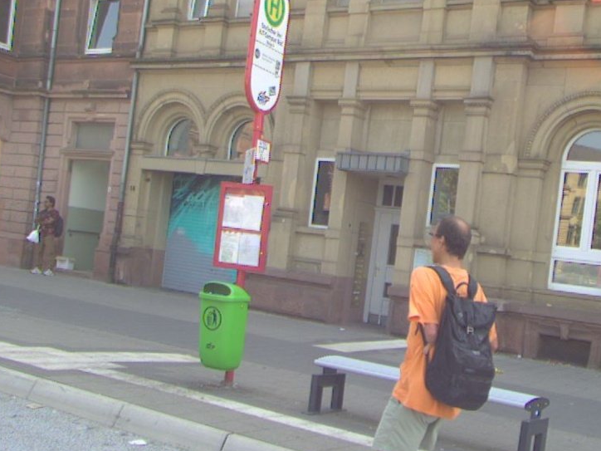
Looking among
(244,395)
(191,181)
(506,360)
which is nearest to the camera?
(506,360)

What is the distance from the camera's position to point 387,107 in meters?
15.1

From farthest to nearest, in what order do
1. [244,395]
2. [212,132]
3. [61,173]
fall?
[61,173] → [212,132] → [244,395]

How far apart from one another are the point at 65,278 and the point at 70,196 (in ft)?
7.81

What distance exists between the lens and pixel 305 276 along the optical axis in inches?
597

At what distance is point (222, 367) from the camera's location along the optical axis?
23.3 feet

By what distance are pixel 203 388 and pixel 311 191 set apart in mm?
9039

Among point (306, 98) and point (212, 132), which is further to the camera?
point (212, 132)

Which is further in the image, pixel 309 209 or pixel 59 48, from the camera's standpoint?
pixel 59 48

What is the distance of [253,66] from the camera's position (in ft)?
23.8

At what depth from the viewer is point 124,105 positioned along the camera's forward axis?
1913 cm

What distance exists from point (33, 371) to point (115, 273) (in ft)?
38.8

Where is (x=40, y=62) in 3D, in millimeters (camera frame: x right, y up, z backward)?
(-6230, 3765, -20689)

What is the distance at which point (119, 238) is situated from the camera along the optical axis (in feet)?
61.7

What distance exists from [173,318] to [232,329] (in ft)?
21.3

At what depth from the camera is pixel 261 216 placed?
7287 millimetres

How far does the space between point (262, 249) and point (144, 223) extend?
39.3 ft

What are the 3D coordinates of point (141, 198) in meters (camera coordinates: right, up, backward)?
(-3.52, 0.57, -18.77)

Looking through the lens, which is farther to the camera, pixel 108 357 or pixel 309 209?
pixel 309 209

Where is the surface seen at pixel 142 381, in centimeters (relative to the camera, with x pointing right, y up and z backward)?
(-134, -129, -706)

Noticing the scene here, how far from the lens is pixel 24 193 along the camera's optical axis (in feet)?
67.6

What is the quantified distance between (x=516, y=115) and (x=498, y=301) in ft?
31.9

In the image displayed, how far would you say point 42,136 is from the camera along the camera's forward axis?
20.6 m
